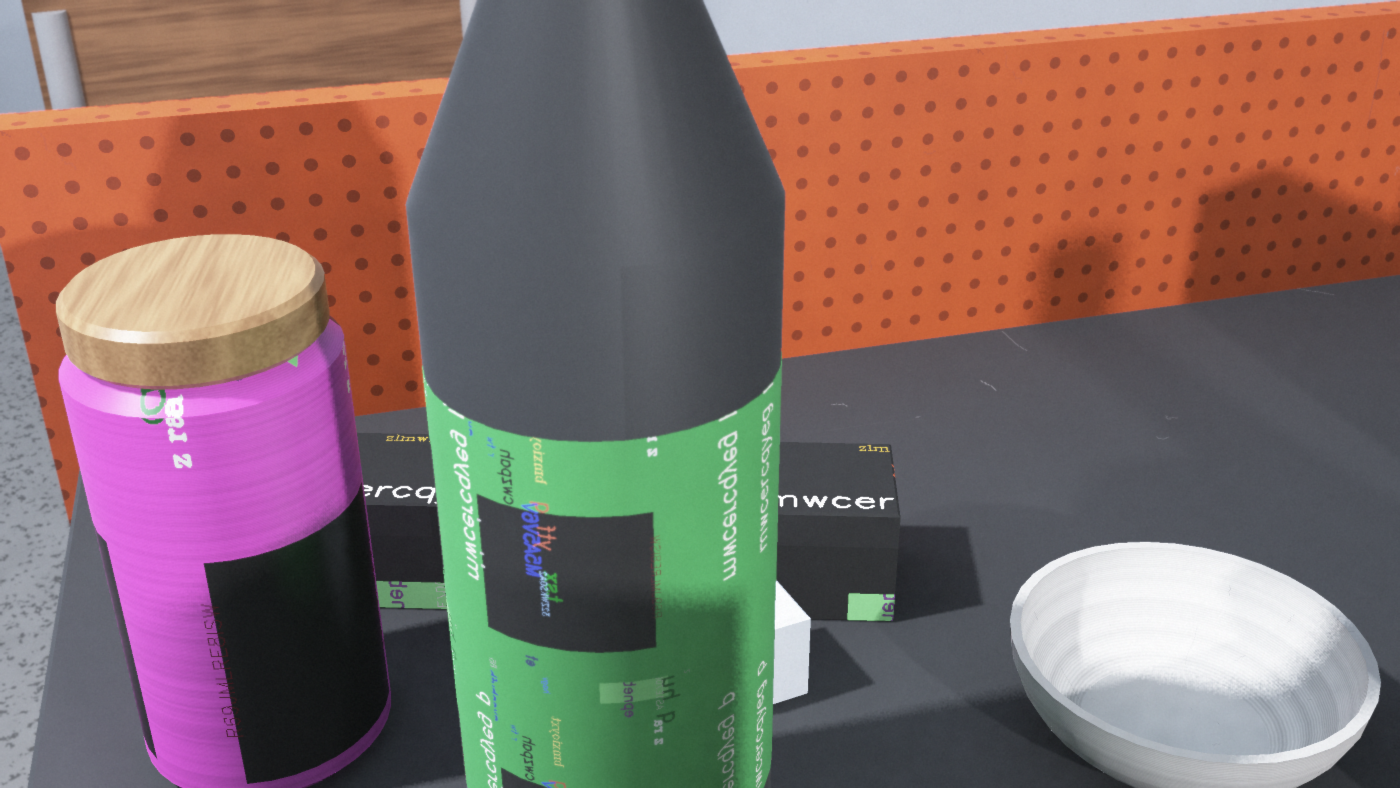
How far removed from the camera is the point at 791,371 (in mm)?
631

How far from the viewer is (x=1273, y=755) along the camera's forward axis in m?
0.369

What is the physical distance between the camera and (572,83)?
25.9 centimetres

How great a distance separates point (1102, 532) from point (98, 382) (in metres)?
0.338

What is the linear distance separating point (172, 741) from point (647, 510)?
18.2 centimetres

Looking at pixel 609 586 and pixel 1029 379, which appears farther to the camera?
pixel 1029 379

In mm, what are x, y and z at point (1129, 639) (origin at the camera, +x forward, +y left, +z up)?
(451, -132, -76)

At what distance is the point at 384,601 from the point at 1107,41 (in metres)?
0.375

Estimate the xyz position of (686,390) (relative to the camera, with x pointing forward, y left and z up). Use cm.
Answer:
(27.8, 0.3, 0.1)

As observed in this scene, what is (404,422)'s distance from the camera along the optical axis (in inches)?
23.32

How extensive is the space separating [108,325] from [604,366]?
5.41 inches

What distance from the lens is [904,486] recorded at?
0.548 metres

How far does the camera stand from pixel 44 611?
1.870 m

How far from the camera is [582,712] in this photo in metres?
0.310

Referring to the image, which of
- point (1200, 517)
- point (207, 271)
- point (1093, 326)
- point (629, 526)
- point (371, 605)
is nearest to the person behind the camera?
point (629, 526)

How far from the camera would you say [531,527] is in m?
0.290

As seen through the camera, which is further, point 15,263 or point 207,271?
point 15,263
